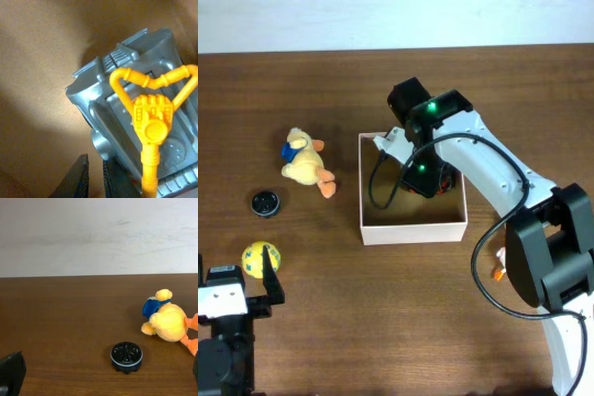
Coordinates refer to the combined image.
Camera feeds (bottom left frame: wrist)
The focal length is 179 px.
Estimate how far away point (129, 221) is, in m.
0.536
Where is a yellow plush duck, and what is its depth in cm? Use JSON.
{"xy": [170, 320], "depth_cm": 30.6}
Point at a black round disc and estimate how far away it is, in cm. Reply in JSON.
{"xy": [126, 356], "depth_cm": 28.4}
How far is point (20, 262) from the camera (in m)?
0.641
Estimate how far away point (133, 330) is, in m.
0.370
